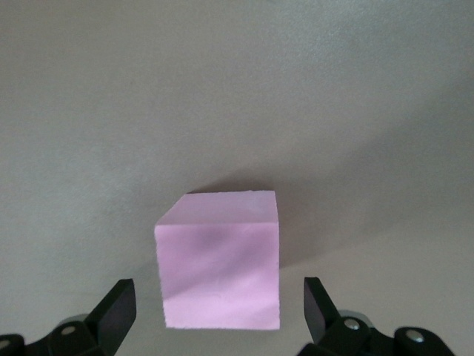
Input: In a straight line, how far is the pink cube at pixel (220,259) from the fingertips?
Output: 3.5 cm
